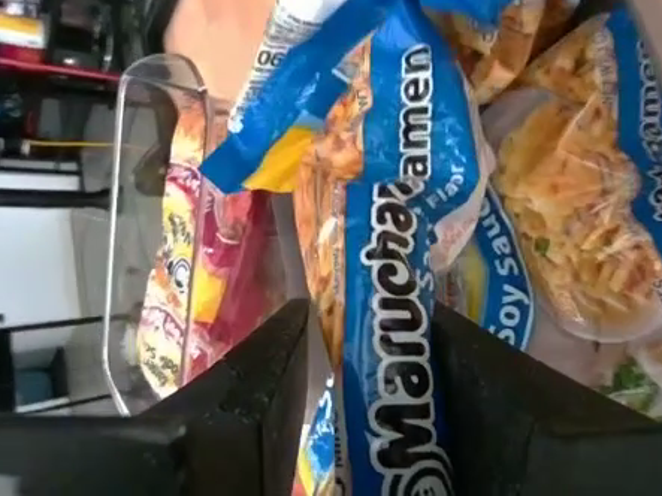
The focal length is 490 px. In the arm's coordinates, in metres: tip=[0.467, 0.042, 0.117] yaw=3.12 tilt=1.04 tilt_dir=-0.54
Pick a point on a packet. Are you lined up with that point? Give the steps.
Packet: at (588, 278)
Where the gripper would land if lowered vertically: (499, 307)
Offset right in the image ≈ 0.013 m
Offset up in the image ≈ 0.007 m
Image right, in the arm's axes = (cos(yaw), sin(yaw)) = (cos(3.12), sin(3.12)) = (-1.000, 0.022)
Image up, in the arm's axes = (-sin(yaw), cos(yaw)) = (-0.022, -1.000)
Move = offset right × image right + offset up × image up = 0.013 × (-1.000, 0.022) + 0.007 × (-0.022, -1.000) = (-0.013, -0.007) m
Target = tip + move = (0.467, 0.042) + (-0.013, -0.007) = (0.454, 0.035) m
Length of the move = √((-0.013)² + (-0.007)²) = 0.015 m
Lined up (within 0.02 m)? 0.015 < 0.02, so yes
